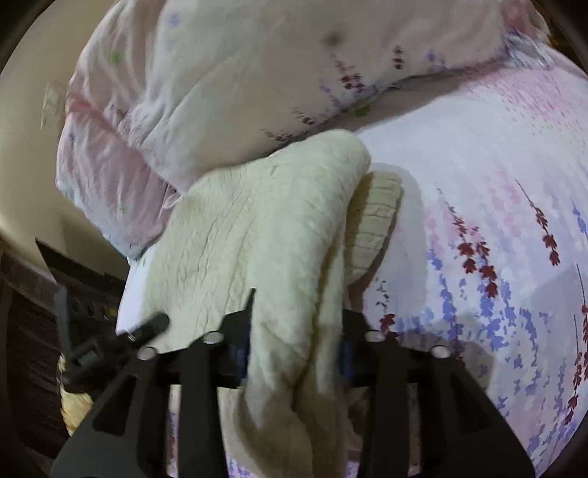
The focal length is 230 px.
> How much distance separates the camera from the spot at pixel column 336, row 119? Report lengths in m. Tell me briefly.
Approximately 0.229 m.
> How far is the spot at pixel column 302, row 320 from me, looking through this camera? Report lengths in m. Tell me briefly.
Roughly 0.084 m.
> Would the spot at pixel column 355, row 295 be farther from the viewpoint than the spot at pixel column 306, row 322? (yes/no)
Yes
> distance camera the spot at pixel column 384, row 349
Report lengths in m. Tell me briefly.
It's about 0.069 m away.
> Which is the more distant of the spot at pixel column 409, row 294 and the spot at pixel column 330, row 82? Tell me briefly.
The spot at pixel column 330, row 82 is further.
